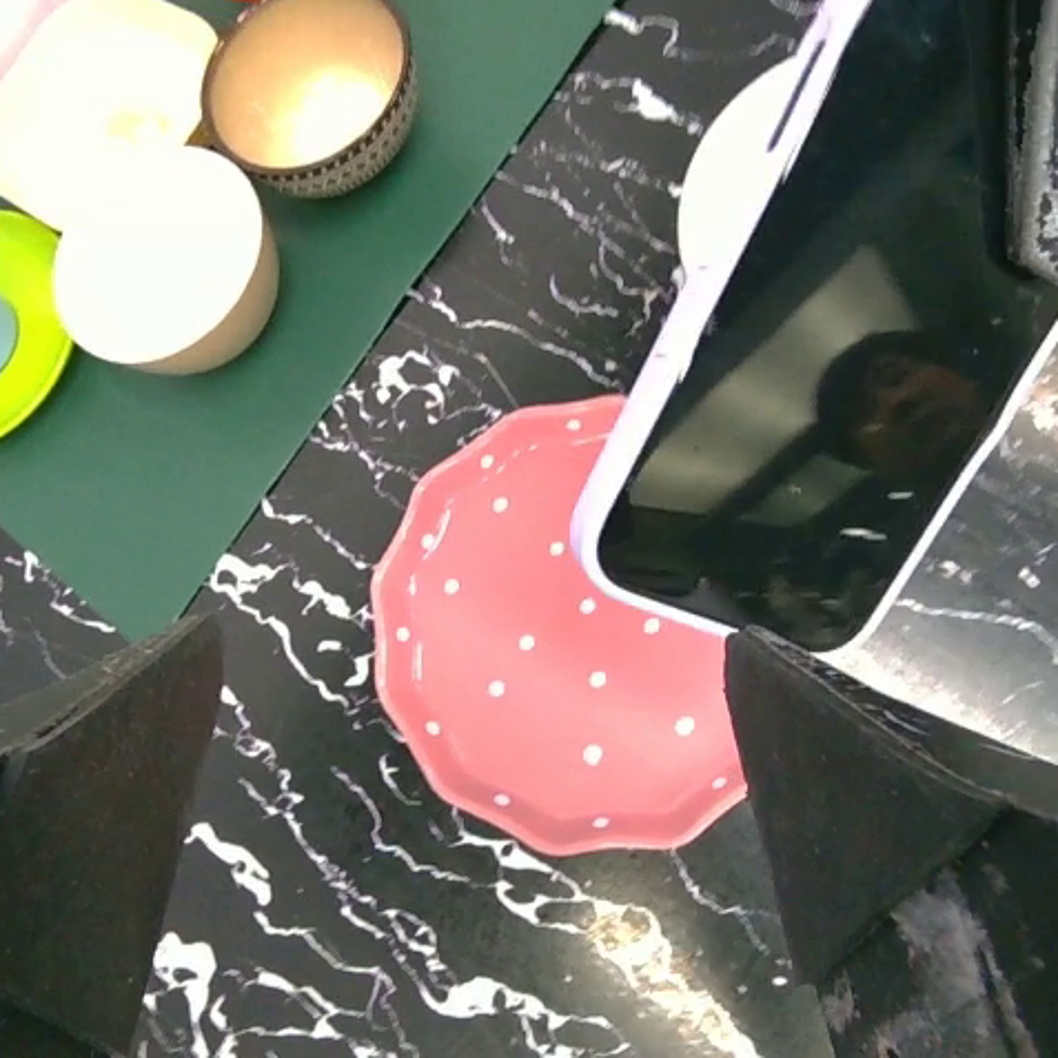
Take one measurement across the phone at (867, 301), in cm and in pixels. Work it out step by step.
Real span: about 10.7 cm
Edges: (678, 619), (978, 116)
Apparent span = sqrt((978 - 678)^2 + (619 - 116)^2) = 586 px
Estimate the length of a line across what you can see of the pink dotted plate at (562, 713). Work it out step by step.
Real span: about 18.4 cm
Edges: (461, 451), (623, 845)
Apparent span = sqrt((623 - 461)^2 + (845 - 451)^2) = 426 px
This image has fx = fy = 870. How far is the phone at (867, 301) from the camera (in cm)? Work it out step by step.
Depth = focal length * real span / apparent span = 870 * 10.7 / 586 = 15.9 cm
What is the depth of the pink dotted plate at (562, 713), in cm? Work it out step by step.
Depth = focal length * real span / apparent span = 870 * 18.4 / 426 = 37.6 cm
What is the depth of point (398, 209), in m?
0.461
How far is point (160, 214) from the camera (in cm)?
44.0
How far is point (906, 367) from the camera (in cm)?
16.9
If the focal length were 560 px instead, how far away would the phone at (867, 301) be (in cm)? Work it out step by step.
Depth = focal length * real span / apparent span = 560 * 10.7 / 586 = 10.2 cm
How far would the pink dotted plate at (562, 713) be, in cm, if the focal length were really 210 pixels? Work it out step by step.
Depth = focal length * real span / apparent span = 210 * 18.4 / 426 = 9.1 cm
